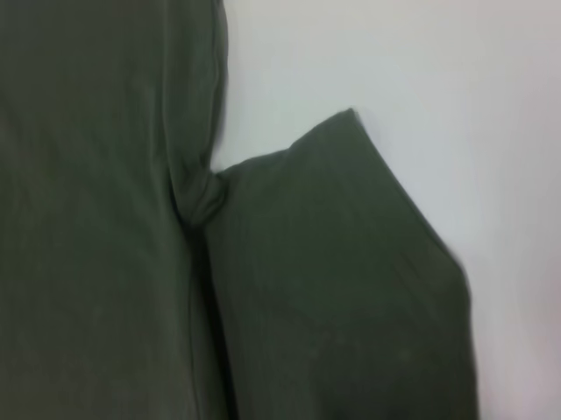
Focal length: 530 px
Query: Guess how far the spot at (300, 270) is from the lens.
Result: Looks like 24.8 centimeters.
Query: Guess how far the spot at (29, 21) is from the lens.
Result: Looks like 37.4 centimeters.
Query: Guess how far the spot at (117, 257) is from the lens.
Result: Looks like 27.8 centimeters.
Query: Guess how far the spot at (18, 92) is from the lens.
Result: Looks like 35.3 centimeters.
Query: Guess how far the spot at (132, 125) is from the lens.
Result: Looks like 30.5 centimeters.
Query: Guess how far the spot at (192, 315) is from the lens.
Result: Looks like 25.1 centimeters.
